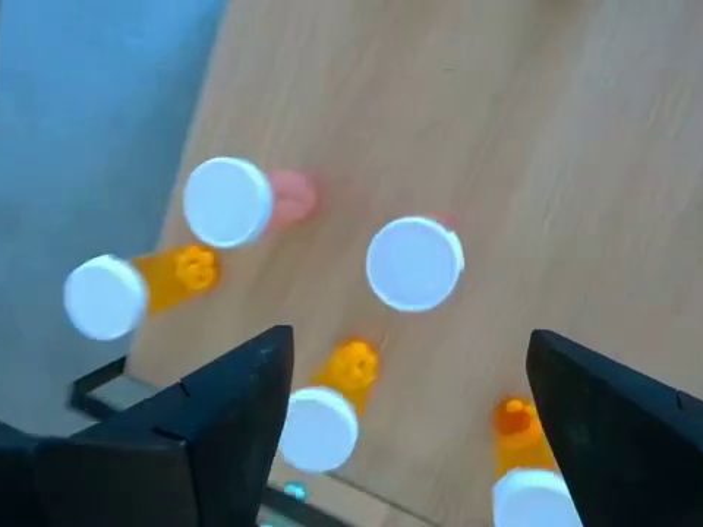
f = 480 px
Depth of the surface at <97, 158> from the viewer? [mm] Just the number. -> 1268
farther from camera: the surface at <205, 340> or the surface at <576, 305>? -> surface at <205, 340>
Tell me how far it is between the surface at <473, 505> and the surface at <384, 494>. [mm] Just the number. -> 41
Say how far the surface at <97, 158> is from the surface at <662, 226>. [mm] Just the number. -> 1374
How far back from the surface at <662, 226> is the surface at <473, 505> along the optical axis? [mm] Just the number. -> 38
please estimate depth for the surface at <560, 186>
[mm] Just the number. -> 176
